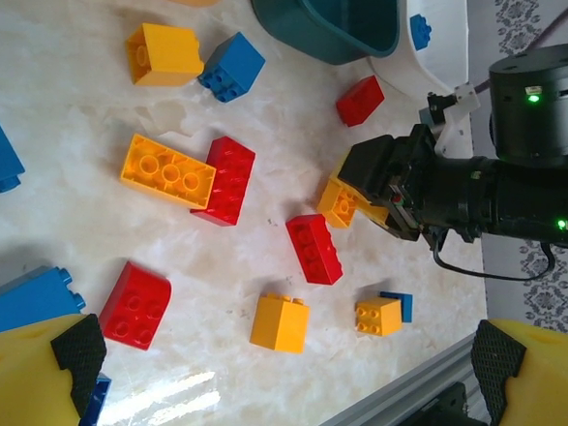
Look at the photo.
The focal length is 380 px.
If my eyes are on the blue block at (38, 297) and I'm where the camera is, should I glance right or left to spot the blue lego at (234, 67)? right
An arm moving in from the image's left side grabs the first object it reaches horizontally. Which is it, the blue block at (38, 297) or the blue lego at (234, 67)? the blue block
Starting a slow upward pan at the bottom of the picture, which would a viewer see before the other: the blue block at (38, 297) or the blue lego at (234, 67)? the blue block
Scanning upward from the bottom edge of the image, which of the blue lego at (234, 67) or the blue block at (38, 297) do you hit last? the blue lego
